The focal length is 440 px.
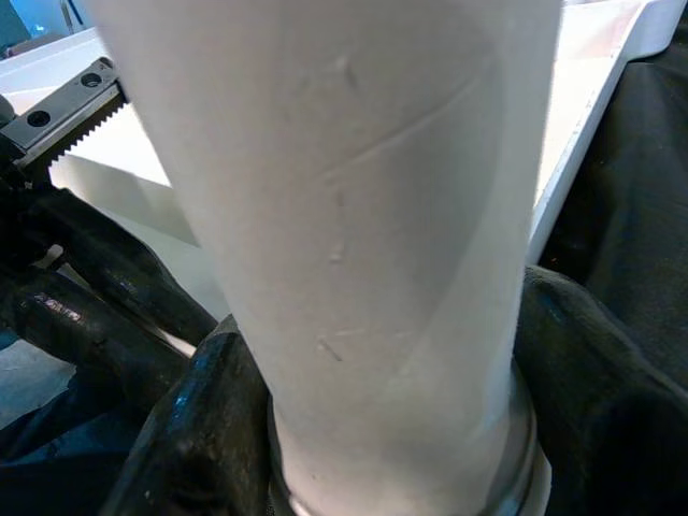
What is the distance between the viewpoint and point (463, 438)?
59 millimetres

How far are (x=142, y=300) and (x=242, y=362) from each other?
6.8 cm

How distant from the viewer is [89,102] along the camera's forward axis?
0.453 feet

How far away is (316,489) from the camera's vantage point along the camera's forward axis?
0.06 m

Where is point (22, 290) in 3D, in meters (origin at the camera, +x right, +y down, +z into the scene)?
(-0.086, 0.010, 0.115)

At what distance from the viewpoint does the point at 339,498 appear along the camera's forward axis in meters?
0.06

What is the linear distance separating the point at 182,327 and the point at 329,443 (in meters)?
0.07

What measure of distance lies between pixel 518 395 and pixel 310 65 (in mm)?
56

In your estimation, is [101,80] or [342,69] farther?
[101,80]

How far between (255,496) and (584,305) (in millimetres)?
56

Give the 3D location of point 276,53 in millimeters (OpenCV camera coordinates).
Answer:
(-7, -20, 44)

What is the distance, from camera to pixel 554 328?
0.209 feet

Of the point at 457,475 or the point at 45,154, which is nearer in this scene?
the point at 457,475

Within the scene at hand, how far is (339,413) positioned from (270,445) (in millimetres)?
18

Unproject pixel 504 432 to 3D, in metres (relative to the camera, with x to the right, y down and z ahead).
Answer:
(0.024, 0.027, 0.064)

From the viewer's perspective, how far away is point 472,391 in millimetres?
58

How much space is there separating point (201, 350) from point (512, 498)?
5.3 cm

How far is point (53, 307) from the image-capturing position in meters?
0.11

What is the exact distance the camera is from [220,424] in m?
0.06

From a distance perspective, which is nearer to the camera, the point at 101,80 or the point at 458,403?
the point at 458,403

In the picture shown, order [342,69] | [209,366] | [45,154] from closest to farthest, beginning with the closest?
[342,69] < [209,366] < [45,154]

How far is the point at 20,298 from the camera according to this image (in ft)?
0.37

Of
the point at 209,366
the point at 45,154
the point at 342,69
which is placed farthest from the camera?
the point at 45,154
